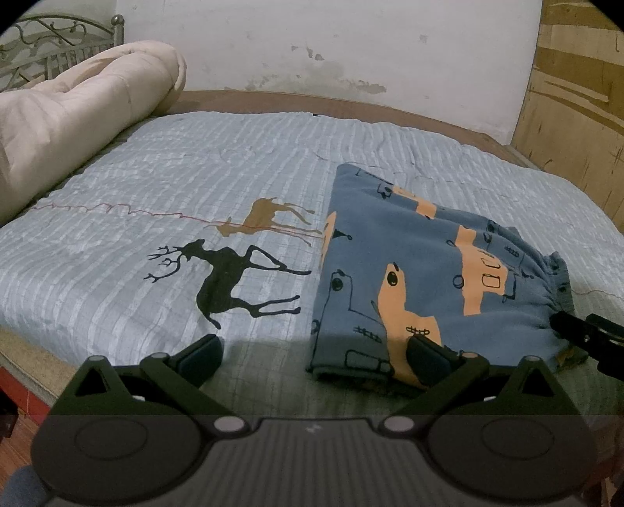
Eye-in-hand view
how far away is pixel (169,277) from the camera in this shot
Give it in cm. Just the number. 17.5
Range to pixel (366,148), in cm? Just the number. 45.8
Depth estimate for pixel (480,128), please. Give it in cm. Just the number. 121.9
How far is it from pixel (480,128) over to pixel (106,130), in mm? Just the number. 1589
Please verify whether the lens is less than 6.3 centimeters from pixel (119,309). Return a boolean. false
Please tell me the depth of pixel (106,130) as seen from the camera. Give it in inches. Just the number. 15.4
